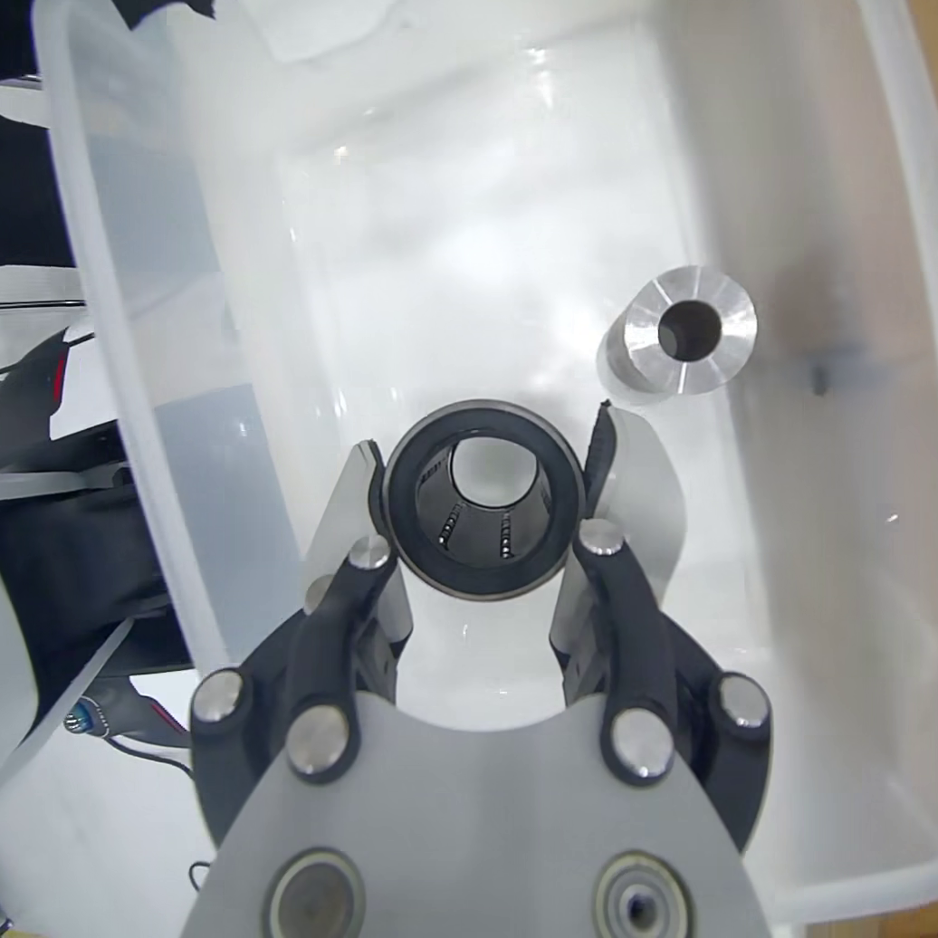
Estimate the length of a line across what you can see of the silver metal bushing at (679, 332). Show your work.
Real size ~ 3.8 cm
Edges: (635, 296), (732, 377)
Size in the image = sqrt((732 - 635)**2 + (377 - 296)**2) = 126 px
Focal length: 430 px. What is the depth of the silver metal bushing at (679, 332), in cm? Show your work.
Distance from the camera = focal length * real size / size in the image = 430 * 3.8 / 126 = 13.0 cm
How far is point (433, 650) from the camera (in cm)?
21.1
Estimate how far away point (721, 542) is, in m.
0.183
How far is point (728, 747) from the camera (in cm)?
6.1
